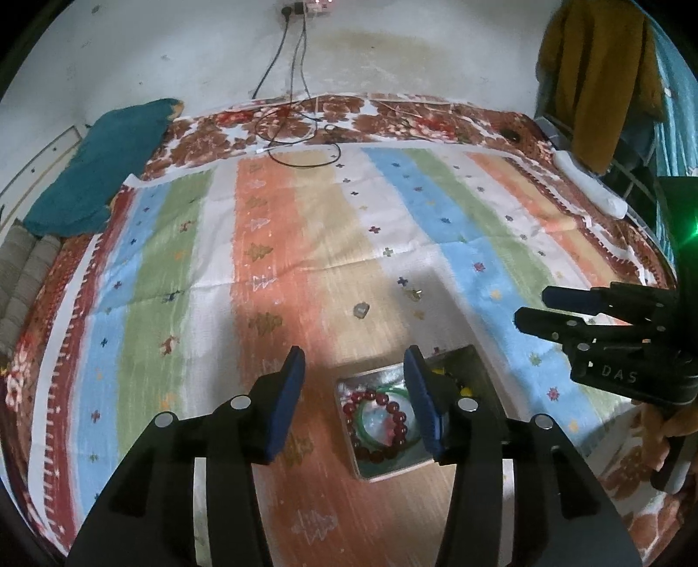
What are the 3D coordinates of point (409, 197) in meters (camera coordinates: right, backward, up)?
(0.111, -0.506, 0.180)

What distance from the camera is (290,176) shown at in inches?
20.63

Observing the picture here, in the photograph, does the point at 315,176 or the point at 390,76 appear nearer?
the point at 315,176

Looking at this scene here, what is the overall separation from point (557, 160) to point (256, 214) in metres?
1.15

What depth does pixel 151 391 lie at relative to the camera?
233 millimetres

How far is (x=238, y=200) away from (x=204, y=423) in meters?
0.48

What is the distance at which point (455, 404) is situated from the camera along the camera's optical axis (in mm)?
76

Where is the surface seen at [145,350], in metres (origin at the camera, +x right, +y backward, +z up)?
(-0.270, -0.265, -0.081)

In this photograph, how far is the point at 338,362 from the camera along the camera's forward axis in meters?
0.29

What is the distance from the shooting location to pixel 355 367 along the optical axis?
28.6cm

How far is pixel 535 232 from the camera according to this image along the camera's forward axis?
488mm

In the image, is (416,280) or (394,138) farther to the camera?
(394,138)

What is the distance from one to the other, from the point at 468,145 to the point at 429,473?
0.93m

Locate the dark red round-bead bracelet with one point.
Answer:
[378, 425]

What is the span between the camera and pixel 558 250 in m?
0.46

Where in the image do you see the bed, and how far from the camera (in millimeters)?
(480, 266), 400 millimeters

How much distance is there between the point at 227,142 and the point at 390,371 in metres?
0.75

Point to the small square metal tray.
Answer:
(476, 356)

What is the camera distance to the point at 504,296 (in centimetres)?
36.4

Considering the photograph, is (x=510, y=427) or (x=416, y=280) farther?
(x=416, y=280)
